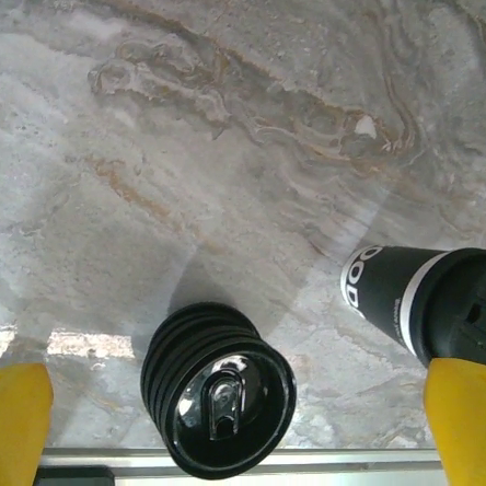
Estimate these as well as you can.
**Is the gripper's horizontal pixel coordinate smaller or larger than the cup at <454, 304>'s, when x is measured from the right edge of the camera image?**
Larger

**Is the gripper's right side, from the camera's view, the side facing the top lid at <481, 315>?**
Yes

